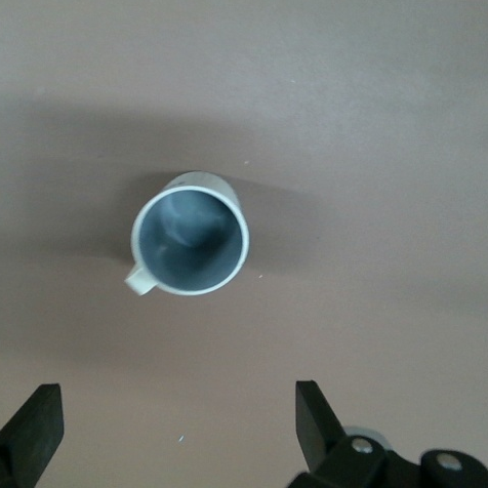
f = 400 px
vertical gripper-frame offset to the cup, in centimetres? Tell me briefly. Just 4.3 centimeters up.
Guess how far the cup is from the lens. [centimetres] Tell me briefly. Around 37.8 centimeters.
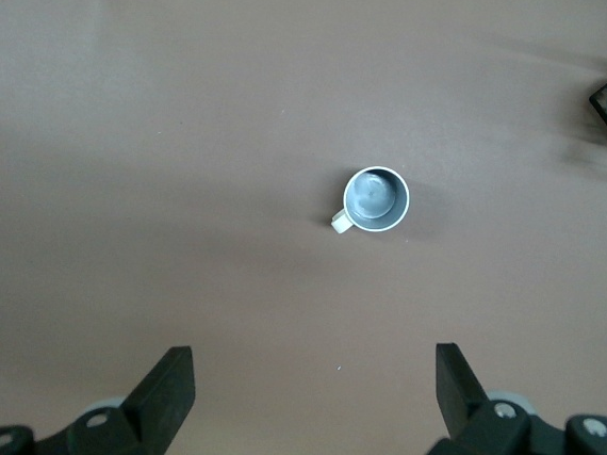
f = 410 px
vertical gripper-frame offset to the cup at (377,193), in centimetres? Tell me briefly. Just 2.0 centimeters up.
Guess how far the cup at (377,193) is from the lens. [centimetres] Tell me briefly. Around 60.0 centimeters.
